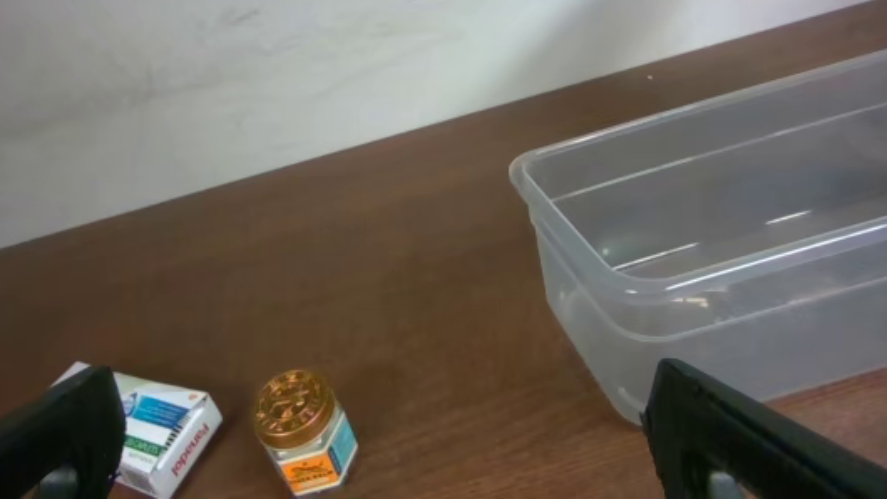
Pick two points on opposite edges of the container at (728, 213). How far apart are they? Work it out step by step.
Physical span ≈ 15.8 cm
Edges: (714, 100), (794, 389)
Apparent span = √((794 - 714)² + (389 - 100)²) = 300 px
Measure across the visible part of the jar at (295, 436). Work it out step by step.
Physical span ≈ 3.8 cm
Edges: (269, 452), (342, 411)
Apparent span = √((342 - 269)² + (452 - 411)²) = 84 px
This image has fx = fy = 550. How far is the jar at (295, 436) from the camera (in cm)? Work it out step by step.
Distance = focal length · physical span / apparent span = 550 · 3.8 / 84 = 24.9 cm
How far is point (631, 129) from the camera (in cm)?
31.0
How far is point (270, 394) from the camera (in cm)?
26.6
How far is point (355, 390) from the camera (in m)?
0.327
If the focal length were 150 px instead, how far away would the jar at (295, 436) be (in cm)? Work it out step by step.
Distance = focal length · physical span / apparent span = 150 · 3.8 / 84 = 6.8 cm
